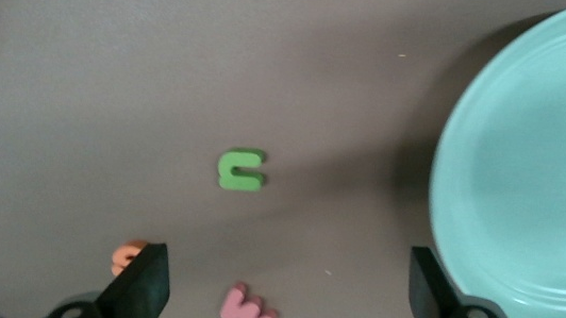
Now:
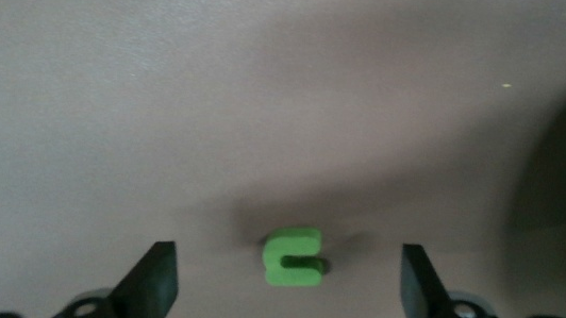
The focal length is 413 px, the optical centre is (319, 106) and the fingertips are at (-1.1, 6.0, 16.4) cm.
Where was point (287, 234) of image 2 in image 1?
[237, 151]
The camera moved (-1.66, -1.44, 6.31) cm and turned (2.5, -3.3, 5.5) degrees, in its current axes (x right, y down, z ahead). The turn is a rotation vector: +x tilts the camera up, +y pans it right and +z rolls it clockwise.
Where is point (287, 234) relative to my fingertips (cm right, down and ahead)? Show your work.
Match in image 1: (237, 151)
Lens distortion: small
Without the rotation = (237, 151) rotated by (-2.5, 3.3, -5.5) degrees = (267, 175)
Shift in y = 175 − 234 = -59 px
Pixels from centre = 175 − 106 = 69 px
Depth = (focal length × move down − pixels from centre × move ahead) ÷ shift = (413 × (-1.44) − 69 × 6.31) ÷ (-59) = (-594.72 − 435.39) ÷ (-59) = -1030.11 ÷ (-59) = 17.5 cm
Right of the camera = (x − centre x) × depth ÷ focal length = (287 − 319) × 17.5 ÷ 413 = -1.4 cm
Down from the camera = (y − centre y) × depth ÷ focal length = (234 − 106) × 17.5 ÷ 413 = 5.4 cm
From the fingertips = (right, down, depth) − fingertips = (-1.4, 5.4, 17.5) − (-1.1, 6.0, 16.4) = (-0.3, -0.6, 1.1) cm
Between the fingers? maybe
